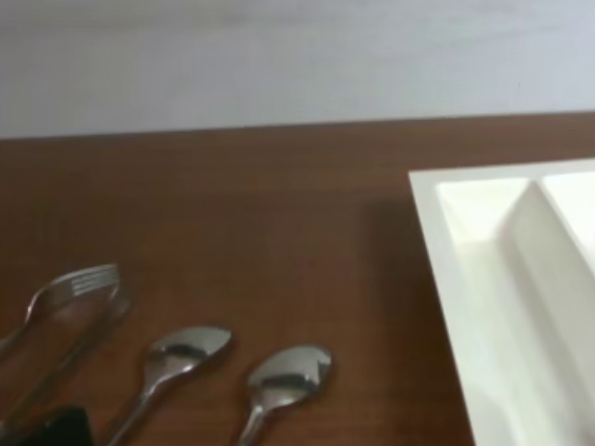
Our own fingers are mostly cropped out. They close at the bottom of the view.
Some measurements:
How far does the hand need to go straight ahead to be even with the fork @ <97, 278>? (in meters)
The fork @ <97, 278>: 0.289 meters.

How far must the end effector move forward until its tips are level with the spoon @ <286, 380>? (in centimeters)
18.1 centimeters.

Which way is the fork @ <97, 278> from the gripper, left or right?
It's left for the fork @ <97, 278>.

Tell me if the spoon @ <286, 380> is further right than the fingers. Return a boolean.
False

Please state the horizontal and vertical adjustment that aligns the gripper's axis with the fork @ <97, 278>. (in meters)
Aligning the claw with the fork @ <97, 278> in the gripper's own frame takes 0.198 meters left and 0.137 meters down.

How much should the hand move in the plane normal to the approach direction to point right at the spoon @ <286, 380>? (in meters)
It's 0.039 meters left and 0.143 meters down in the gripper's frame.

